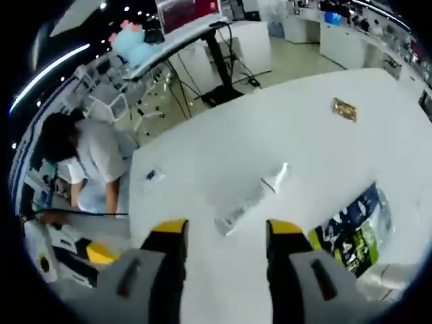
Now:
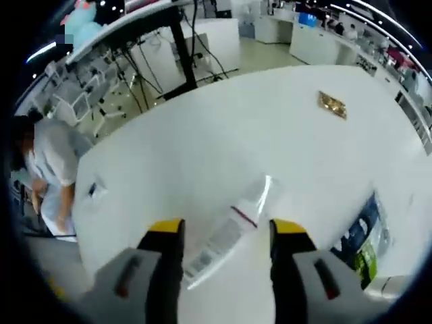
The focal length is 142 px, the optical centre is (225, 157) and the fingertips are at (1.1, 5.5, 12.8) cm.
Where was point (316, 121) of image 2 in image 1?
[328, 125]
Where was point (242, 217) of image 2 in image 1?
[267, 185]
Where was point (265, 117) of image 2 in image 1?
[286, 123]
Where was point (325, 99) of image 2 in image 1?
[339, 105]
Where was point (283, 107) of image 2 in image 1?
[301, 115]
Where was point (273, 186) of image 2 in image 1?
[287, 170]
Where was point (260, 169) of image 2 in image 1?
[279, 158]
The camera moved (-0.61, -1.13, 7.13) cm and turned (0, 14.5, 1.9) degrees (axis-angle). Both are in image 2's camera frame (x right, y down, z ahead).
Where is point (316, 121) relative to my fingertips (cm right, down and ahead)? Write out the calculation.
Same point in image 1: (328, 125)
Lens distortion: too large to triangulate
Depth by eye ≈ 17.7 cm
Right of the camera ≈ 13.6 cm
Down from the camera ≈ -5.5 cm
From the fingertips = (right, down, depth) - fingertips = (13.6, -5.5, 17.7) - (1.1, 5.5, 12.8) = (12.5, -11.0, 4.9) cm
Between the fingers? no
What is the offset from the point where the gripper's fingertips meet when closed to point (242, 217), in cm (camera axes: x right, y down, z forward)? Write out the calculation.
Same point in image 1: (267, 185)
Lens distortion: small
With the camera's turn undone = (267, 185) rotated by (0, -14.5, -1.9) degrees = (231, 183)
Shift in y = 183 - 217 = -34 px
Pixels from centre = 183 - 157 = 26 px
Depth = (focal length * move down - pixels from centre * move ahead) / shift = (142 * (-1.13) - 26 * 7.13) / (-34) = (-160.46 - 185.38) / (-34) = -345.84 / (-34) = 10.2 cm
Right of the camera ≈ 1.3 cm
Down from the camera ≈ 4.6 cm
From the fingertips = (right, down, depth) - fingertips = (1.3, 4.6, 10.2) - (1.1, 5.5, 12.8) = (0.2, -0.9, -2.6) cm
Between the fingers? maybe
